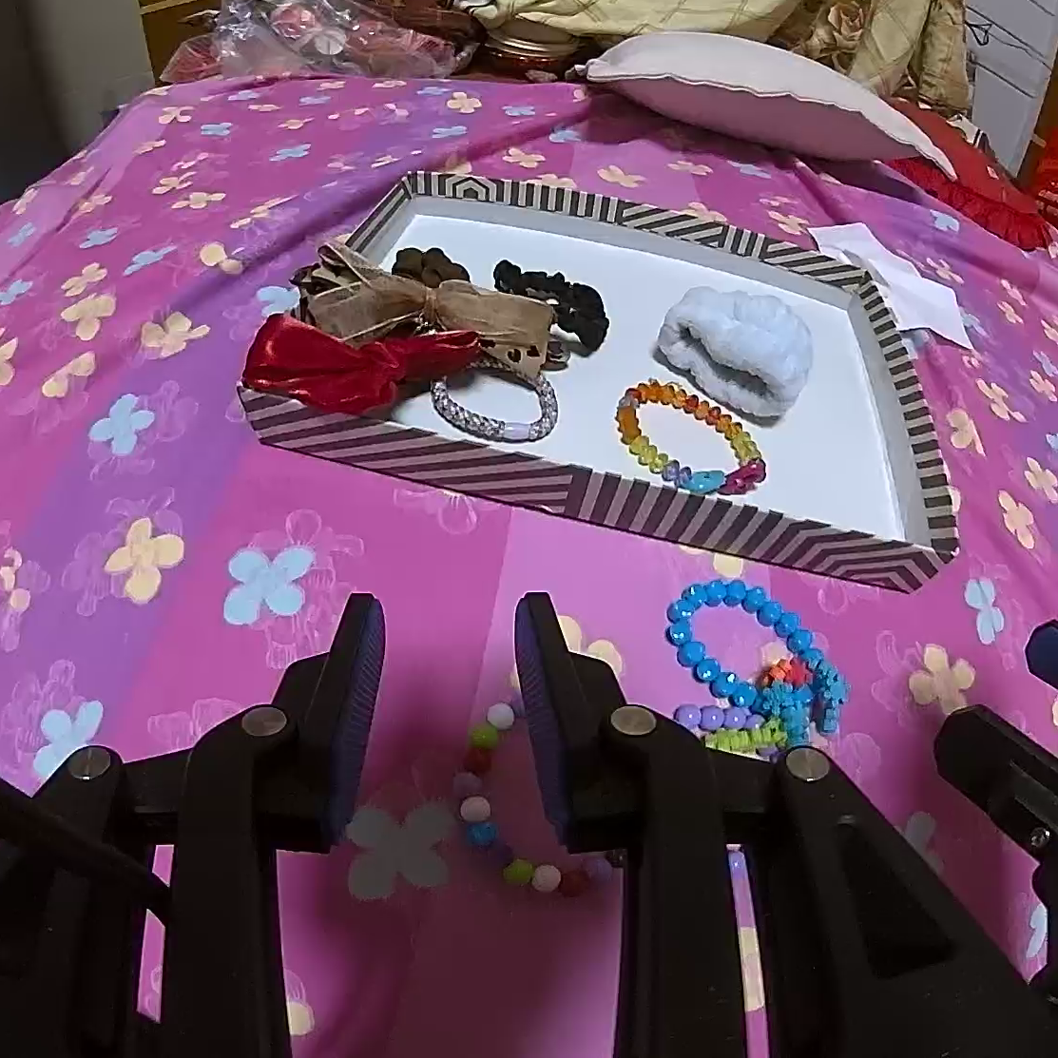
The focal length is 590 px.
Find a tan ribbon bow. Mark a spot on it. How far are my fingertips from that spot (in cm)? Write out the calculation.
Where the fingertips would meet: at (451, 613), depth ≈ 13.1 cm
Tan ribbon bow: at (354, 300), depth ≈ 26.3 cm
Forward = object depth - fingertip depth = 26.3 - 13.1 = 13.2 cm
Right of the fingertips ≈ -4.6 cm
Down from the fingertips ≈ -10.9 cm
Straight-line distance = sqrt(forward^2 + right^2 + down^2) = sqrt(13.2^2 + (-4.6)^2 + (-10.9)^2) = 17.7 cm
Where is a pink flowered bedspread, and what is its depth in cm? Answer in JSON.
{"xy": [116, 570], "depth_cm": 22.4}
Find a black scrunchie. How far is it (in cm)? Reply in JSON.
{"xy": [575, 304], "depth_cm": 31.0}
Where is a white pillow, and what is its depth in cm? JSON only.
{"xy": [734, 86], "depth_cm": 41.4}
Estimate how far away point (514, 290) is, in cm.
30.2
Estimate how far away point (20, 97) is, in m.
0.844
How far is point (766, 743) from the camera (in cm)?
16.7
